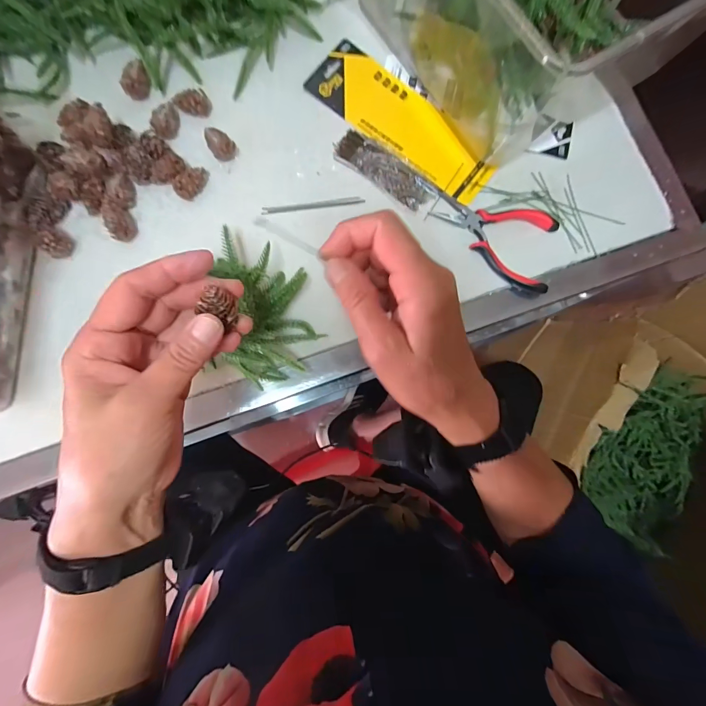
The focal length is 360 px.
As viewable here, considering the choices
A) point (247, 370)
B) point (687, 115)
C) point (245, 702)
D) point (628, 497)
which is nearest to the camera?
point (245, 702)

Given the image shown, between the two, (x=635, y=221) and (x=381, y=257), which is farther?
(x=635, y=221)

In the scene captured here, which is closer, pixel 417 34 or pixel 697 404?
pixel 417 34

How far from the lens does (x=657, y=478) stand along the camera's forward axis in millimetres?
966

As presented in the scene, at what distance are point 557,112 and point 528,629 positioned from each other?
1.648 ft

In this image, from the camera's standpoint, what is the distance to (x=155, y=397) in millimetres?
177

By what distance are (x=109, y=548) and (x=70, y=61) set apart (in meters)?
0.478

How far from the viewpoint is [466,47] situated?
0.379 meters

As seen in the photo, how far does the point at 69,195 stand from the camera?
33.7 cm

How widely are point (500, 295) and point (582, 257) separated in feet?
0.321

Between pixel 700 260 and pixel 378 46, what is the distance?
43.90 inches

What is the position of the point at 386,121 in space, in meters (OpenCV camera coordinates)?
(0.037, -0.253, 0.393)

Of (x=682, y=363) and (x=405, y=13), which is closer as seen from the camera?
(x=405, y=13)

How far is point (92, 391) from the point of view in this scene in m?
0.172

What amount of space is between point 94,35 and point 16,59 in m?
0.080

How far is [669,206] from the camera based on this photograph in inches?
15.84

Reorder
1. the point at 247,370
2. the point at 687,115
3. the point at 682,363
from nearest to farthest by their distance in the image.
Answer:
the point at 247,370
the point at 687,115
the point at 682,363

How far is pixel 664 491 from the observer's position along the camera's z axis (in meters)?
1.014

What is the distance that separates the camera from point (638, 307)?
71.4 cm

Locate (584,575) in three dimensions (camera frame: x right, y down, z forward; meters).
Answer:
(0.168, 0.160, 0.260)

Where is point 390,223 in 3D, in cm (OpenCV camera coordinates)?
(2.0, -6.9, 19.0)

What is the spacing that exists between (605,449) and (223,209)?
1102mm

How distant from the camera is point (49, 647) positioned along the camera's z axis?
0.217 meters
